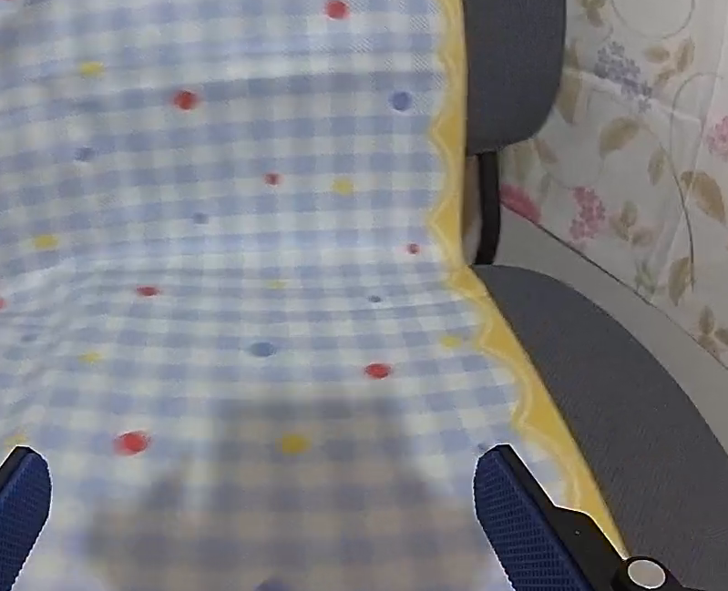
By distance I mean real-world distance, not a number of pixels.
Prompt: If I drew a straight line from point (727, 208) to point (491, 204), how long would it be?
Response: ~217 mm

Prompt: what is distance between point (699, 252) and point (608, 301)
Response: ~131 mm

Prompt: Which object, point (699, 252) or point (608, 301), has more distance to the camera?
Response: point (608, 301)

